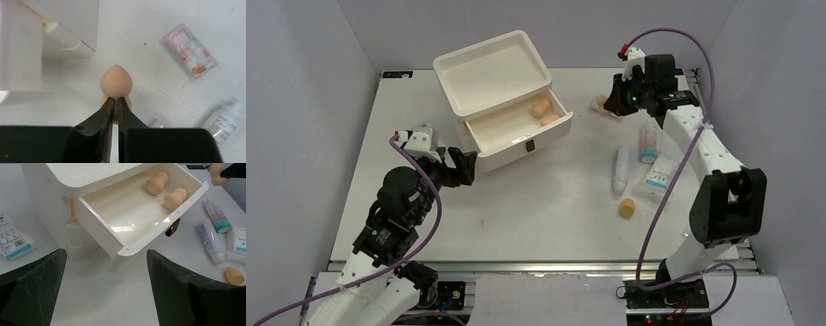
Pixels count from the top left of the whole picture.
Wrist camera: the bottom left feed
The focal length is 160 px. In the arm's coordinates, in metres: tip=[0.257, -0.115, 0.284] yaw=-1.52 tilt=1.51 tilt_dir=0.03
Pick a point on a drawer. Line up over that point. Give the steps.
Drawer: pixel (123, 212)
Spot straight below the gripper: (84, 309)
Error right in the picture ≈ 0.050 m
Error up in the picture ≈ 0.155 m
Picture right, in the arm's axes = (cos(yaw), sin(yaw)) = (cos(-1.52), sin(-1.52)) = (0.051, -0.999)
Picture up, in the arm's axes = (-sin(yaw), cos(yaw)) = (0.999, 0.051)
Move = error right × picture right + error up × picture up = 0.050 × (0.051, -0.999) + 0.155 × (0.999, 0.051) = (0.157, -0.042) m
Goal = tip + move = (0.257, -0.115) + (0.157, -0.042) = (0.414, -0.157) m
Distance to move = √(0.157² + (-0.042)²) = 0.163 m
Lined up before moving (within 0.02 m)? 0.163 ≥ 0.02, so no
